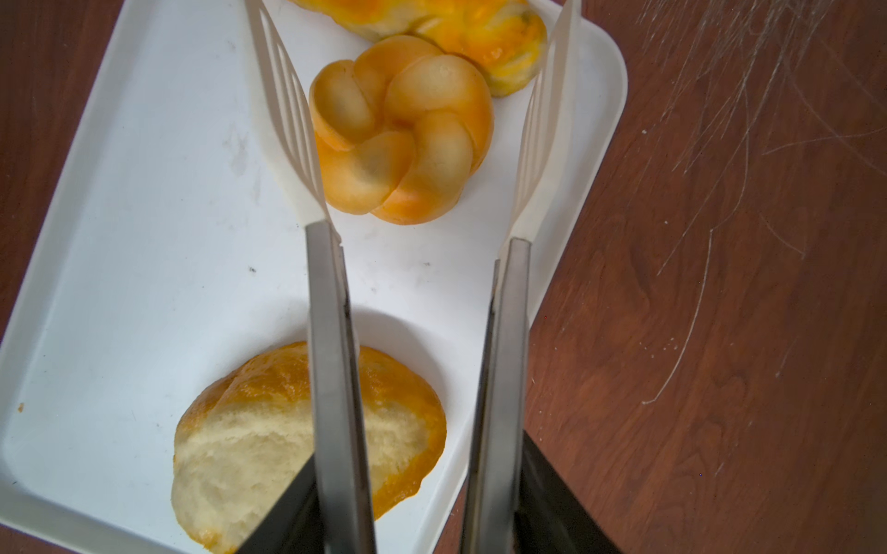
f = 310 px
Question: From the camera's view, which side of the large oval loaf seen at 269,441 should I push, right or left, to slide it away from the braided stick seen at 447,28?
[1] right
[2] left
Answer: 1

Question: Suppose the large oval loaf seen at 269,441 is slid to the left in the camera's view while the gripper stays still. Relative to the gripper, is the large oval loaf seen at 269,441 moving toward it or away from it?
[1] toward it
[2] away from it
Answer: 2

